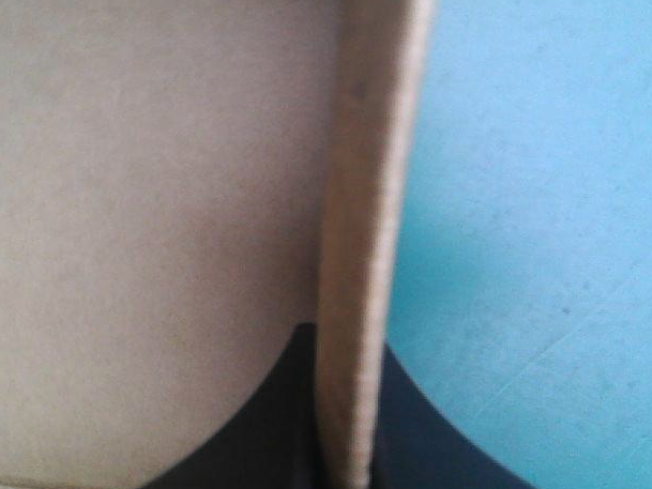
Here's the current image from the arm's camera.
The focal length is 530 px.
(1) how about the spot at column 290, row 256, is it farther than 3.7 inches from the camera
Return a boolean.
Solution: True
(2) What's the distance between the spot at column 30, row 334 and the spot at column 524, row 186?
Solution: 6.4 inches.
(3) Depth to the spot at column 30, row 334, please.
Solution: 6.9 inches.
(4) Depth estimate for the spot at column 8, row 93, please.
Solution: 6.3 inches.
